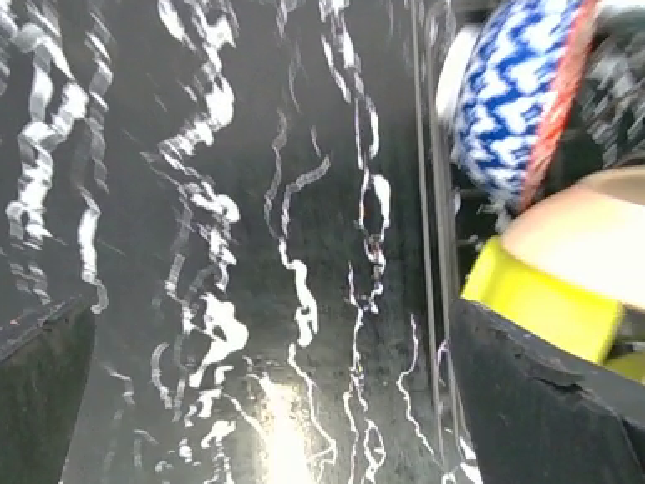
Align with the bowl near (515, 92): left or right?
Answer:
Right for the bowl near (515, 92).
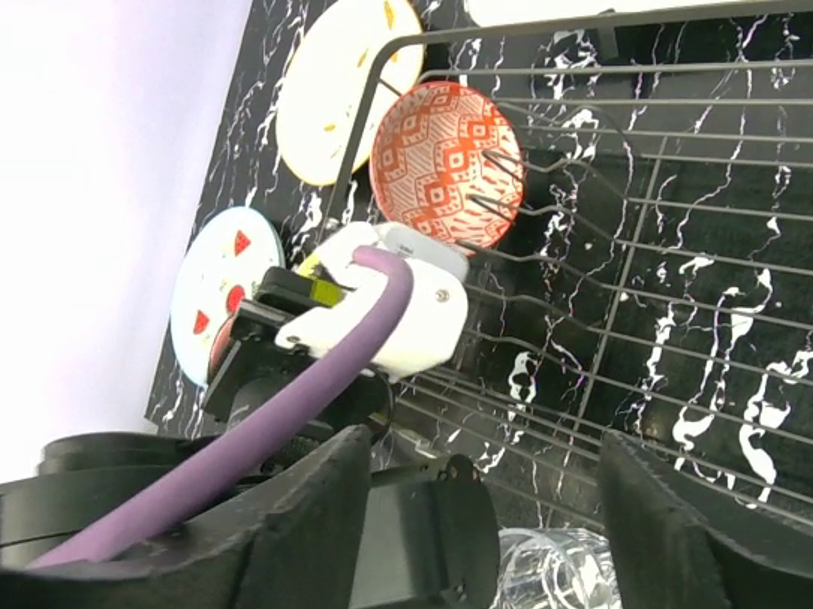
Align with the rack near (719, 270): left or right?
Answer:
Right for the rack near (719, 270).
